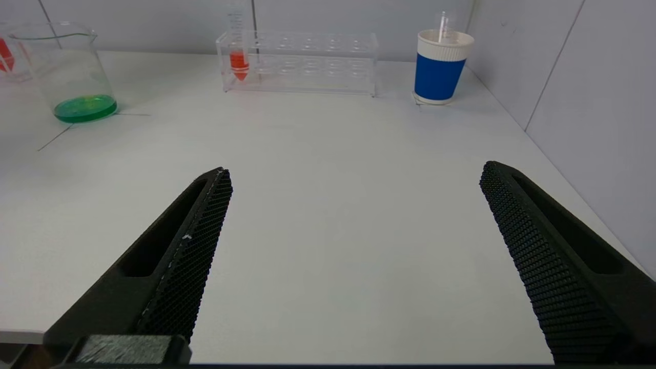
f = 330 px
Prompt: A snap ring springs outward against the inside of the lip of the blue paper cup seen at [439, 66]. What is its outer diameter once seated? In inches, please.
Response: 2.5

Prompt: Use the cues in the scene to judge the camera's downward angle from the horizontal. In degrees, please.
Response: 38

